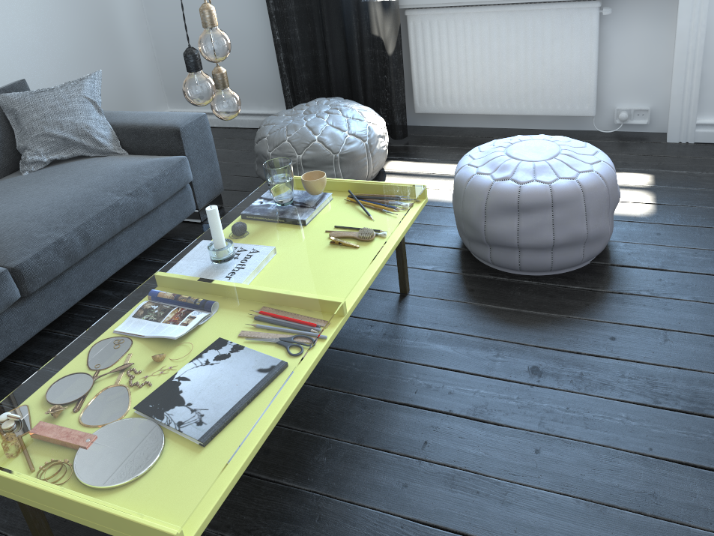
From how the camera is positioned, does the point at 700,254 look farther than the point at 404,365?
Yes

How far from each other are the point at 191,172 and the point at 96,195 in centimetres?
49

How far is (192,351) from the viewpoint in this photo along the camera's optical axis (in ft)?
37.4

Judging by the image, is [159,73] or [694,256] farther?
[159,73]

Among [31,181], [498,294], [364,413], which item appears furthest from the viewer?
[31,181]

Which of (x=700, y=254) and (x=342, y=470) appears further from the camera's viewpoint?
(x=700, y=254)

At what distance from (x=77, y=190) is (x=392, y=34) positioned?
70.0 inches

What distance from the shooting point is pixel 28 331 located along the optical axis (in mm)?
2267

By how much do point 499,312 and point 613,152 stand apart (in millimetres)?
1462

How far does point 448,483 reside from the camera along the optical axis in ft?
5.53

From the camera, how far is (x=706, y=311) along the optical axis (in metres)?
2.12

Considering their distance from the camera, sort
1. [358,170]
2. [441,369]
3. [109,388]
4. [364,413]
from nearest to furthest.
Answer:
1. [364,413]
2. [441,369]
3. [358,170]
4. [109,388]

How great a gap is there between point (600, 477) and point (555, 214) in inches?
35.5

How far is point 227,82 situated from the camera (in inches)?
60.7

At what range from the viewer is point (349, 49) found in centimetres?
351

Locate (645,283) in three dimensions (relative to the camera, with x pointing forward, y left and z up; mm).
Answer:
(2284, -986, -51)

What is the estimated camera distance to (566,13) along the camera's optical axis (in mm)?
3165

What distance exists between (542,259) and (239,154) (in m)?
2.12

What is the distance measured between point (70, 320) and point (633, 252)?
2115mm

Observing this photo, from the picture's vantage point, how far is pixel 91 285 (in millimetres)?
2496

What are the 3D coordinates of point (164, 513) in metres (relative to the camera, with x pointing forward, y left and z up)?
(10.29, 2.87, -3.62)

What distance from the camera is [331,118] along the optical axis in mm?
3078

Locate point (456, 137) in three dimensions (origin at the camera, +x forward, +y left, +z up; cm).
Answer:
(366, -56, 73)
